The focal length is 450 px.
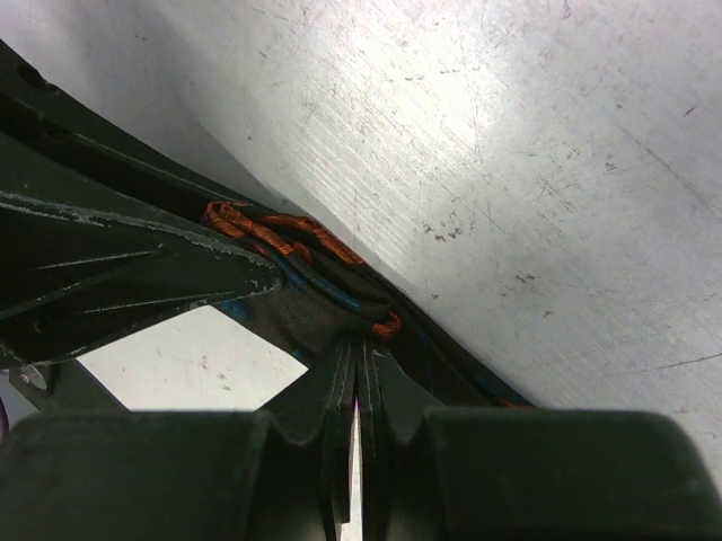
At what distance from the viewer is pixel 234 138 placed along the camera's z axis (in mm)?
147

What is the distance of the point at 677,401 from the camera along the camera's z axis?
12.0 cm

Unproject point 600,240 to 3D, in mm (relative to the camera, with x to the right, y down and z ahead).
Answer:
(60, -7, 109)

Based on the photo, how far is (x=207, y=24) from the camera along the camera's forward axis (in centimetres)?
13.1

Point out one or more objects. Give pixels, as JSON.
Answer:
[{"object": "tie", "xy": [306, 251]}]

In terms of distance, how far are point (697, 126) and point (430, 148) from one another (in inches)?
2.28

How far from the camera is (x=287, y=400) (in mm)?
85

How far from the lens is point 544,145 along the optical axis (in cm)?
10.5

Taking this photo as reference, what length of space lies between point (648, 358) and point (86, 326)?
161 mm

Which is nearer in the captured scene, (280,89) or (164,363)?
(280,89)

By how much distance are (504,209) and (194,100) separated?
106 mm

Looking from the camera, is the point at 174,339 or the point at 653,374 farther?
the point at 174,339

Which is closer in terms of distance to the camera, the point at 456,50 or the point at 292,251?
the point at 456,50

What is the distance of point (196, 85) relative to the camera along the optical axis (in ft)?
0.472

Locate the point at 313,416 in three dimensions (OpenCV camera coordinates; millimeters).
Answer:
(-8, 26, 77)

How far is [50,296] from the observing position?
11.6 cm

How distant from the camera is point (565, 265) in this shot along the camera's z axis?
0.382 feet

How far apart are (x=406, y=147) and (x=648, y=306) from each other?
0.074m
